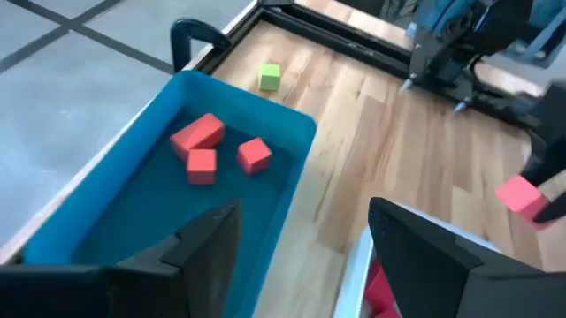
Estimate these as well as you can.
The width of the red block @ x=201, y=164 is 3.2 cm.
